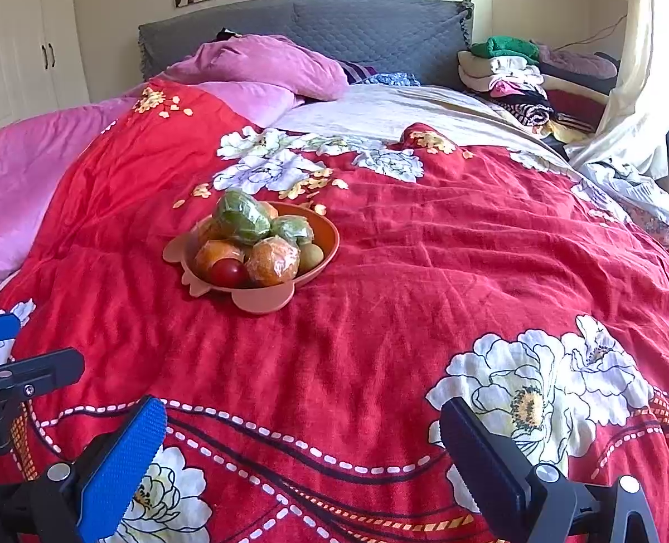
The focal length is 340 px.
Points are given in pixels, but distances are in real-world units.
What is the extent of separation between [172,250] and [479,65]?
6.084 ft

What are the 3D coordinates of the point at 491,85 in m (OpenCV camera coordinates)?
(0.787, -0.929, 1.383)

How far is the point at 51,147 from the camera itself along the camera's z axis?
0.377 m

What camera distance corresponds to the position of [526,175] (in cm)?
49.4

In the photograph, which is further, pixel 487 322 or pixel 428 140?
pixel 428 140

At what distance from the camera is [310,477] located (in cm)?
15.3

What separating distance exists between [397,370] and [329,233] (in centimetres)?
14.9

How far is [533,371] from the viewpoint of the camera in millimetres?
180

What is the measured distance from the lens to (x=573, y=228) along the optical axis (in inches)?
12.81

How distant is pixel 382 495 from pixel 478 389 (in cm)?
8.3

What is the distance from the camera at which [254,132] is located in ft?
2.040

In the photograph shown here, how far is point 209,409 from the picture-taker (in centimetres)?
18.5

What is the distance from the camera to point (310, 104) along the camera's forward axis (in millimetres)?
1060

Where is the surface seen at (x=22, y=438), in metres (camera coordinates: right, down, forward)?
(-0.224, 0.115, 0.145)

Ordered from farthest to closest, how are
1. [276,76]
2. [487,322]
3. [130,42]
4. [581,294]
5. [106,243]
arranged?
1. [130,42]
2. [276,76]
3. [106,243]
4. [581,294]
5. [487,322]

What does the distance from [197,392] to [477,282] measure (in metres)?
0.227

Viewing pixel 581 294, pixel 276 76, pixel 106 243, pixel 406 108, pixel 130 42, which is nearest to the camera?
pixel 581 294

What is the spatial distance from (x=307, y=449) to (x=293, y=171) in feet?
1.222

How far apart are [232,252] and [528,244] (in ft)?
0.907

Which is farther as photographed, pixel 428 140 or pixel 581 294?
pixel 428 140

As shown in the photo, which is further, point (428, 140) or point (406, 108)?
point (406, 108)

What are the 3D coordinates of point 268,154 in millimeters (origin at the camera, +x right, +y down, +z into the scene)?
(-107, -199, 547)

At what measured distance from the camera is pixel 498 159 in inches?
21.96
